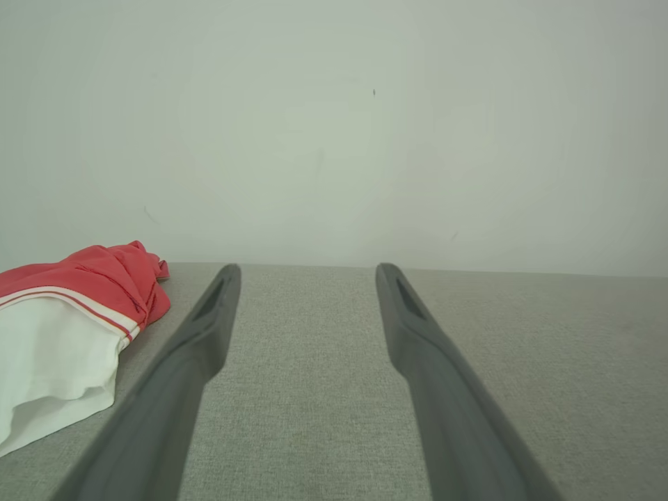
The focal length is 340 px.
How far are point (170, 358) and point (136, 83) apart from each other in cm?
61.2

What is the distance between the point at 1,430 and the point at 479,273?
0.541 meters

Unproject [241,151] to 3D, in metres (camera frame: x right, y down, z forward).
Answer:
(-0.160, -0.172, 0.572)

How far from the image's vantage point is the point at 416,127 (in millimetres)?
585

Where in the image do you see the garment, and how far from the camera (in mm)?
(40,342), 222 mm

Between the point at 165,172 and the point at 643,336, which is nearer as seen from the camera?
the point at 643,336

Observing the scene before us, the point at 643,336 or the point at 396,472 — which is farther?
the point at 643,336

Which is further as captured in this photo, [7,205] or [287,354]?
[7,205]

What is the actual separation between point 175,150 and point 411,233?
45.2 cm

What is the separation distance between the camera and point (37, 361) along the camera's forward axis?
21.3 cm

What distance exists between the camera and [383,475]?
0.682ft

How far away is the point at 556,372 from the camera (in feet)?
0.993

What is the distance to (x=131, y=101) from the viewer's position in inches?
20.85

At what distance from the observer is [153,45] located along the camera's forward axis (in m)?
0.508

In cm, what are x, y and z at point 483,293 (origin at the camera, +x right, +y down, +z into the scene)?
(19.0, 5.5, 43.6)

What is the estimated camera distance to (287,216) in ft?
2.023

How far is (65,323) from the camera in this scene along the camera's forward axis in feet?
0.798

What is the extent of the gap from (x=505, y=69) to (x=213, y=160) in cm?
50.5
